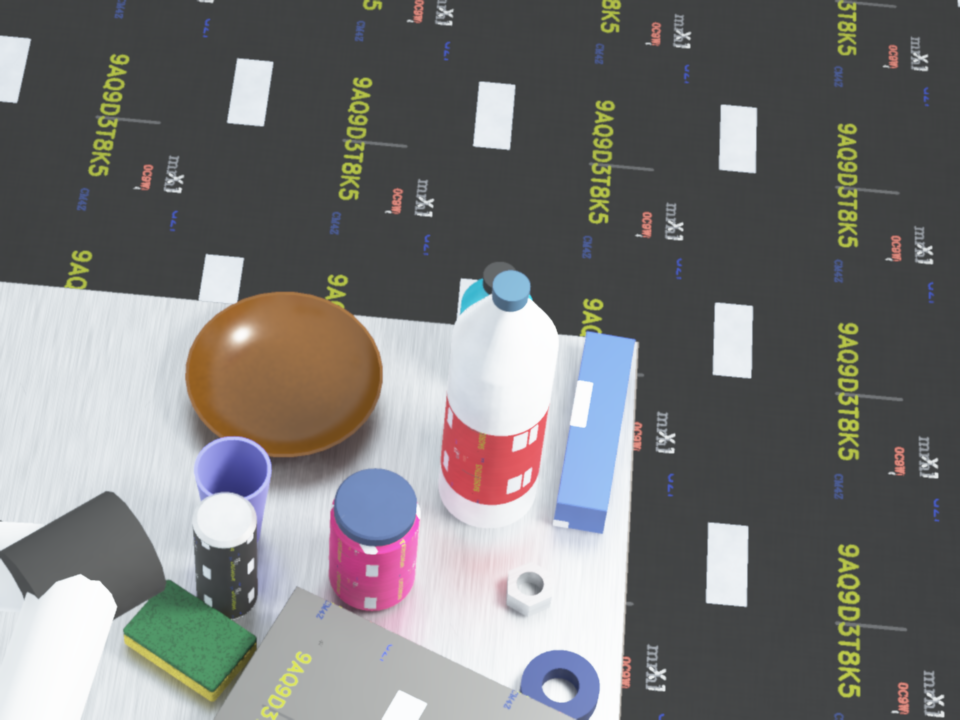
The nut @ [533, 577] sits 2.36 m from the camera.
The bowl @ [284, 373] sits 2.47 m from the camera.
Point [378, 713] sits 2.24 m from the camera.
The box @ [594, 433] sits 2.41 m from the camera.
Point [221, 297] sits 3.58 m from the camera.
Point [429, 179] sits 3.71 m from the camera.
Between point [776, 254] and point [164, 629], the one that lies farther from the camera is point [776, 254].
